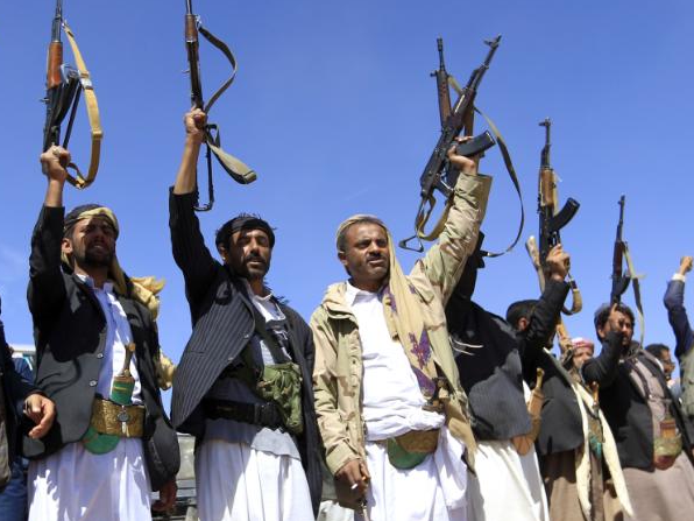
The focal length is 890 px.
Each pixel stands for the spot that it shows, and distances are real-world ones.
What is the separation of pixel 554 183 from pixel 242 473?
3.54 m

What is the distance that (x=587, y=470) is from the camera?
230 inches

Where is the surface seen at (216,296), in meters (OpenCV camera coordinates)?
(-0.62, 0.17, 4.19)

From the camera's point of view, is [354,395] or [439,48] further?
[439,48]

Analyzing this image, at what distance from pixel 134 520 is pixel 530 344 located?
2.87 m

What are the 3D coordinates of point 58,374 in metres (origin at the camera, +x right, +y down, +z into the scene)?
(-1.21, 0.48, 3.68)

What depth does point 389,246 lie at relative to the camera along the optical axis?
4.84 metres

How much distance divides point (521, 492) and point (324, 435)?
1.33 m

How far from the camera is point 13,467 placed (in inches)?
144

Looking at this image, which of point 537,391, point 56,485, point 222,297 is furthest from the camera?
point 537,391

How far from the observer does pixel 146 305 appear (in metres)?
4.30

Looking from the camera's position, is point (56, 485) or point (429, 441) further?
point (429, 441)

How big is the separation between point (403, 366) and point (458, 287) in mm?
965

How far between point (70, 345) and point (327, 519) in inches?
218

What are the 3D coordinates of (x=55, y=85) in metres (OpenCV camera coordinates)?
(-1.35, -0.80, 4.08)

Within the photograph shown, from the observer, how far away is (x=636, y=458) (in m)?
6.47

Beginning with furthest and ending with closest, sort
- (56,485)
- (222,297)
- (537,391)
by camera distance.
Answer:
(537,391)
(222,297)
(56,485)

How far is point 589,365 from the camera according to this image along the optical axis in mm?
6532

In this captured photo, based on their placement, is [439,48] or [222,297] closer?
[222,297]

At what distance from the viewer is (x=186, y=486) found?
6165 millimetres

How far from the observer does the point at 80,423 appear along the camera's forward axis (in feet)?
11.6

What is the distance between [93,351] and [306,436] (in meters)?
1.04

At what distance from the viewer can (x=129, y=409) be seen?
12.3 feet
